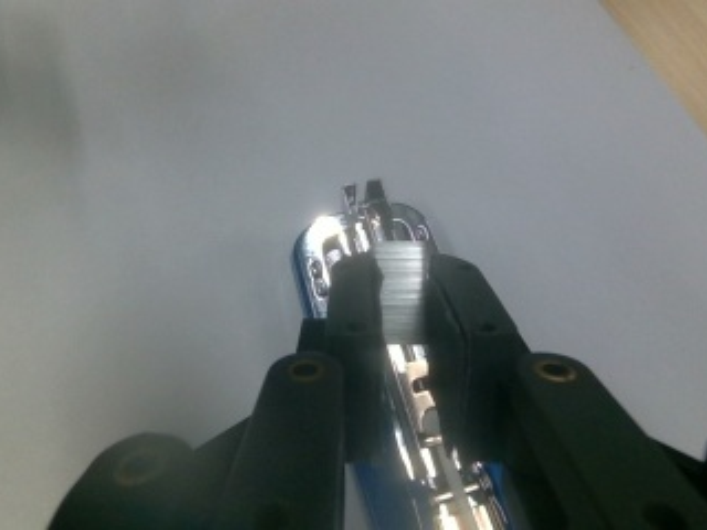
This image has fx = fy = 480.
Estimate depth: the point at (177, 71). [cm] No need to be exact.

25

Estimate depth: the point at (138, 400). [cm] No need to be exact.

17

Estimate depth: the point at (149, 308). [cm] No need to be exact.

19

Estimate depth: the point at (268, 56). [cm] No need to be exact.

25

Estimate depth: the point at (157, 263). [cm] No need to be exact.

20

